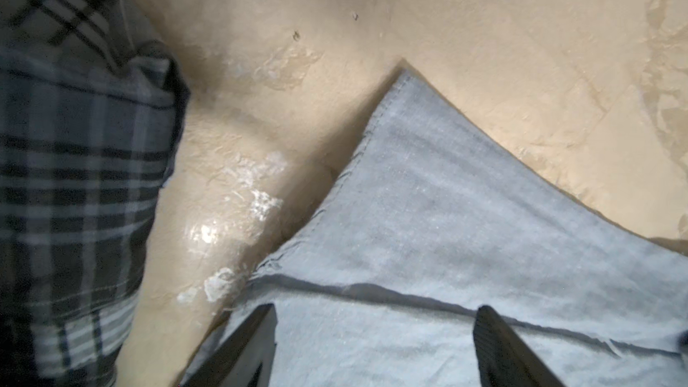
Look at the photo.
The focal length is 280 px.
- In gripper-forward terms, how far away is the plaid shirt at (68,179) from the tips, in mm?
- 10 mm
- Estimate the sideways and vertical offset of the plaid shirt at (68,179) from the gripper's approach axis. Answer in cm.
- 9 cm left, 5 cm up
